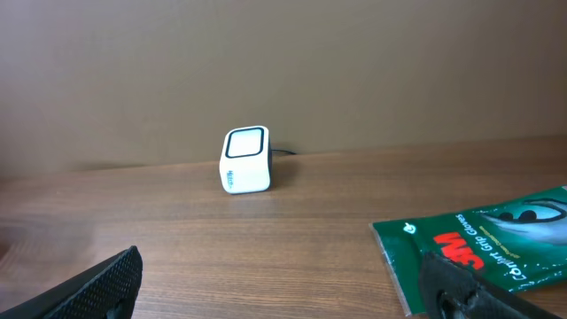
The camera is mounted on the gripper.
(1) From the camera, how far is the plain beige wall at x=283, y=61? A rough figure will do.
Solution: 22 inches
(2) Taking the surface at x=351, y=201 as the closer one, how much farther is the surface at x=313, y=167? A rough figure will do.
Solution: 5 inches
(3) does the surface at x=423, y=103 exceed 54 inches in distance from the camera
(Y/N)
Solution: N
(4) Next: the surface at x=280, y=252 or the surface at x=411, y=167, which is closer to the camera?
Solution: The surface at x=280, y=252
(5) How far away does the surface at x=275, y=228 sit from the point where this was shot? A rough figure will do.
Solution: 17 inches
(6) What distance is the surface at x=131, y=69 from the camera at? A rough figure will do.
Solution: 25 inches
